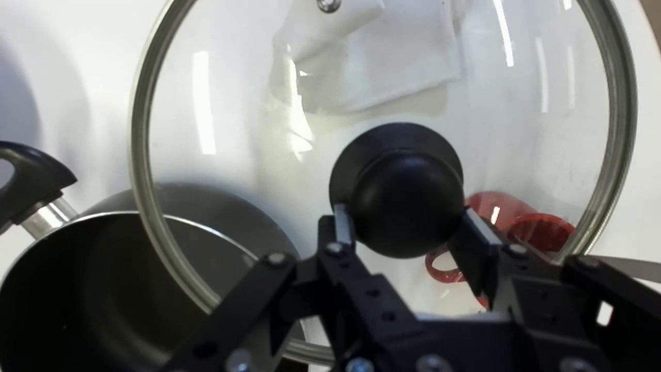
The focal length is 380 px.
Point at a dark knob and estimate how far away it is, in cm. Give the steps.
Location: (405, 199)
Edges: (361, 135), (442, 244)
Size in the image = √((442 − 361)² + (244 − 135)²) = 136 px
Physical size ≈ 5.4 cm
Depth = focal length × physical size / size in the image = 380 × 5.4 / 136 = 15.1 cm
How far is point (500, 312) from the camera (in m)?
0.103
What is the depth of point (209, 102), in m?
0.346
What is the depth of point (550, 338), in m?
0.080
